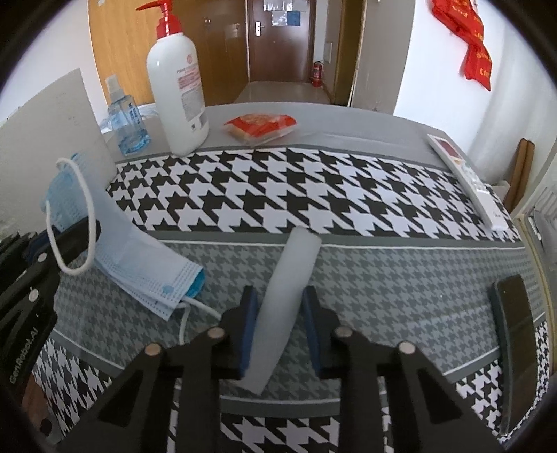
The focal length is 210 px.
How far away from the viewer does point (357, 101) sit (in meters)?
1.433

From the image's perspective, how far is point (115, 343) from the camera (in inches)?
4.07

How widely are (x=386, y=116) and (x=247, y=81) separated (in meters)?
3.374

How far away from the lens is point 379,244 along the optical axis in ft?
0.500

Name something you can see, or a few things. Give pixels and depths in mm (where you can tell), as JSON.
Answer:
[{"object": "blue face mask", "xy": [139, 264], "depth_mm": 125}, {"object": "white remote", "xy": [469, 181]}, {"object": "crinkly red snack packet", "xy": [261, 127], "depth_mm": 215}, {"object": "tablecloth", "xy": [400, 272], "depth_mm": 138}, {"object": "glossy white pump bottle", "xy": [179, 93], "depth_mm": 164}, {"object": "white foam roll", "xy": [291, 299], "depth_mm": 119}]

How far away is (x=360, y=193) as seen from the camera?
0.185 metres

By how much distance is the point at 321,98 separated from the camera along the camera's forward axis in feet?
7.669

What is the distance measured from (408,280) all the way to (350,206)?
0.259ft

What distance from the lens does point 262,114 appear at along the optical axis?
23.1cm

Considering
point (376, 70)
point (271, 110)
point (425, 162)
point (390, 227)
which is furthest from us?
point (376, 70)

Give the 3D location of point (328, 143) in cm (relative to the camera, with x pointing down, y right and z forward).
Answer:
(-11.4, 6.0, 23.5)

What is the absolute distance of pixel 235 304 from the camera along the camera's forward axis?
127mm

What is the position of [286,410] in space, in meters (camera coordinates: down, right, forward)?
(0.095, 0.004, 0.089)

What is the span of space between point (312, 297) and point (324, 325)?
0.074 feet

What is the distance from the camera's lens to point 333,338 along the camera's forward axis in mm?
76

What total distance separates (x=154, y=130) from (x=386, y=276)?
1.237 ft

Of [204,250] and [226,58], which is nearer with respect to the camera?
[204,250]

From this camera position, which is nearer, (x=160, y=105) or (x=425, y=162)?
(x=160, y=105)
